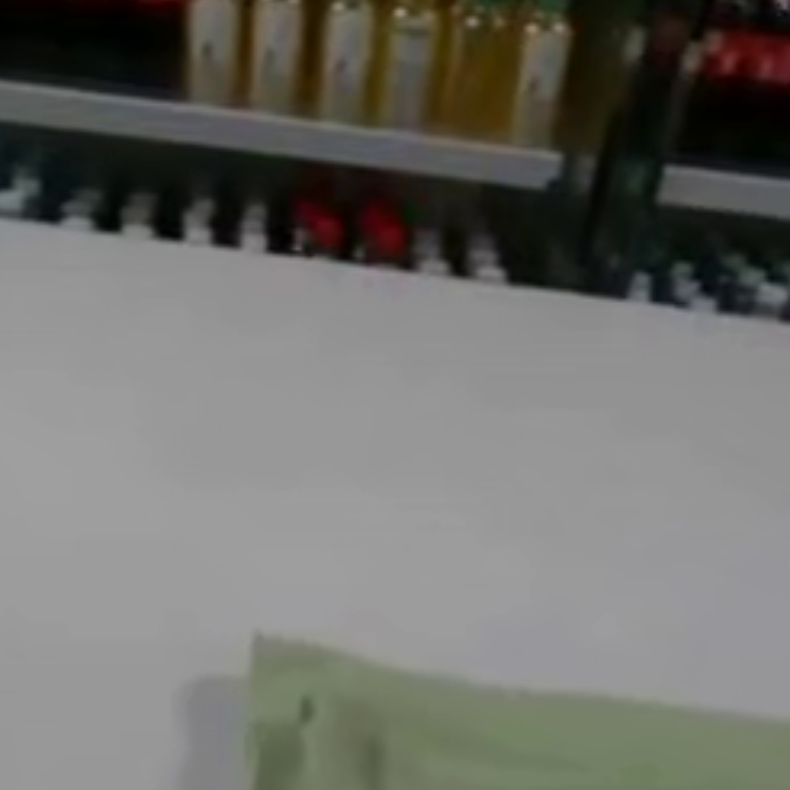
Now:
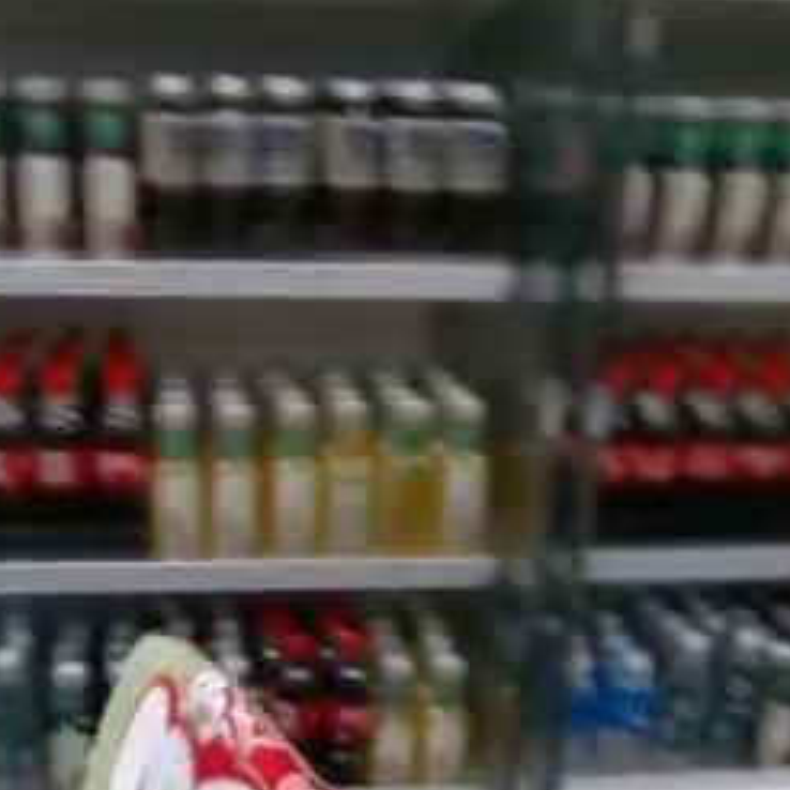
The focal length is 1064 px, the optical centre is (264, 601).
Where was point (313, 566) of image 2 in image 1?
[358, 136]
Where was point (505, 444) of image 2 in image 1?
[590, 16]
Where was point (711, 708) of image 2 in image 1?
hidden
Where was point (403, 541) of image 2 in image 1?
[463, 119]
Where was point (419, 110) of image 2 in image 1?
out of view
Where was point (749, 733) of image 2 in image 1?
out of view
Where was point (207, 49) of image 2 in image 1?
out of view
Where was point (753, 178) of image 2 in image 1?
out of view
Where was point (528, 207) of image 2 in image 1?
out of view
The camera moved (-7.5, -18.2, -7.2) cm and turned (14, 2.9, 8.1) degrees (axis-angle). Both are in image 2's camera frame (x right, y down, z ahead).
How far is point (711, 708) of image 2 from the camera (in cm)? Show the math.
Same point in image 1: hidden, so can't triangulate
Estimated depth ≈ 148.8 cm
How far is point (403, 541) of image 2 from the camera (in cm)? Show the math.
Same point in image 1: (463, 119)
Lens distortion: small
Without the rotation = (463, 119) rotated by (-14, -2.9, -8.1) degrees = (348, 391)
Parallax in y = 391 - 541 = -150 px
Pixels from centre = 391 - 601 = -210 px
Depth = (focal length × move down - pixels from centre × move ahead) / parallax = (1064 × (-18.2) - (-210) × (-7.2)) / (-150) = (-19364.8 - 1512) / (-150) = -20876.8 / (-150) = 139.2 cm
